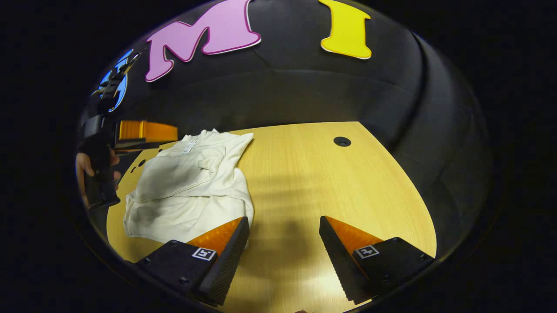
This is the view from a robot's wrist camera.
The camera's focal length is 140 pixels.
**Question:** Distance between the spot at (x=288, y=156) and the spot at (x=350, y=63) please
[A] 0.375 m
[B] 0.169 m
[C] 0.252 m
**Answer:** [A]

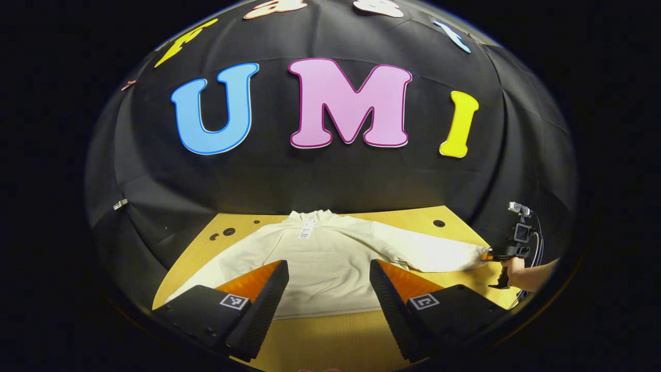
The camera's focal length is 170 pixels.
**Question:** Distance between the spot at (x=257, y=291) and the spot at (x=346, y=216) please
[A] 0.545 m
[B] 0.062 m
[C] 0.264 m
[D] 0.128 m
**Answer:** [A]

